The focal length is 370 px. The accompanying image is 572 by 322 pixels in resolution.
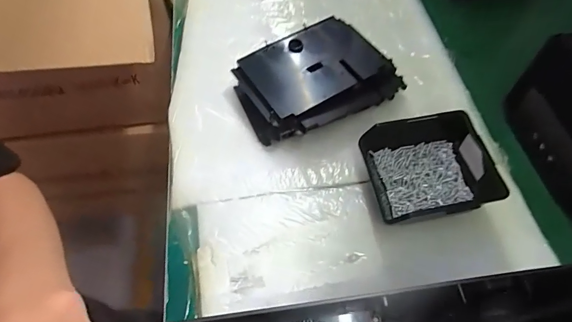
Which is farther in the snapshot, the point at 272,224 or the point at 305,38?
the point at 305,38

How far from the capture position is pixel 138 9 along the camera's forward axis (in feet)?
2.244

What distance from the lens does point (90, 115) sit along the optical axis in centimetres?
85.5

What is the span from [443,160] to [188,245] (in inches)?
12.71

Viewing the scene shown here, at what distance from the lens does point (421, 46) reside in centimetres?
58.6

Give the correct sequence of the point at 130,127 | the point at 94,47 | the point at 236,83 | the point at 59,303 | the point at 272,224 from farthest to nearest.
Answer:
the point at 130,127
the point at 94,47
the point at 236,83
the point at 272,224
the point at 59,303

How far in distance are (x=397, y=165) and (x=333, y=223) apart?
109 mm

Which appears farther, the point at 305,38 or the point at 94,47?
the point at 94,47

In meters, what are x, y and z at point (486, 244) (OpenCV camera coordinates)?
(0.233, 0.097, 0.414)

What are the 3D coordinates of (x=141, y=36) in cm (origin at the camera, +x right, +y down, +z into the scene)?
(-27.1, -23.6, 71.9)

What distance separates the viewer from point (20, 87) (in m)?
0.788

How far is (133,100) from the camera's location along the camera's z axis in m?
0.829

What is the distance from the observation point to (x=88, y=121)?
0.866m

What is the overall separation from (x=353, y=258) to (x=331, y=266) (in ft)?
0.088

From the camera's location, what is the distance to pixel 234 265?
1.356ft

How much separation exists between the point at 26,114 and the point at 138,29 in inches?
13.28

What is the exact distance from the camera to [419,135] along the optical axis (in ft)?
1.470

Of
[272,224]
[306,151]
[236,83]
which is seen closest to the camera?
[272,224]

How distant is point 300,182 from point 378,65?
19.7 cm

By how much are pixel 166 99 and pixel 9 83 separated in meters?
0.296

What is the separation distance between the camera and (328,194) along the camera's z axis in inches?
17.73

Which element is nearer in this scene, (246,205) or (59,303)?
(59,303)

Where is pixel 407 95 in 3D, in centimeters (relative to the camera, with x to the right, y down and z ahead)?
(18.1, -9.8, 53.8)
